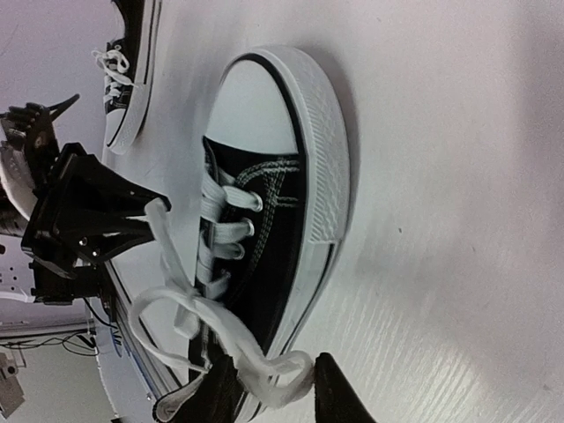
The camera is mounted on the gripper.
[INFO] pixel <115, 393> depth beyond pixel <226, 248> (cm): 44.2
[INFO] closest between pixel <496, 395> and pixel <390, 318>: pixel <496, 395>
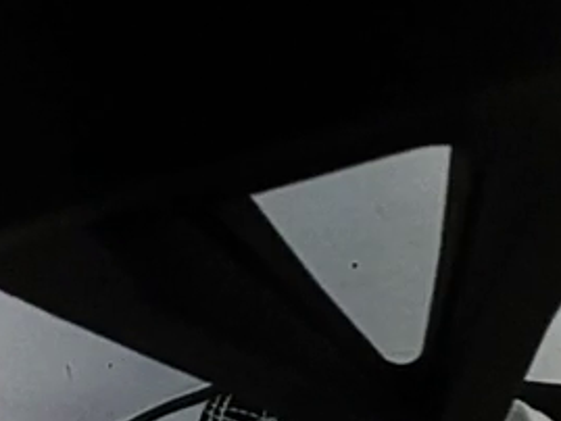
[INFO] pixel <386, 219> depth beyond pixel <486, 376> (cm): 11.9
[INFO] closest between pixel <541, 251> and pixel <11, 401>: pixel <541, 251>
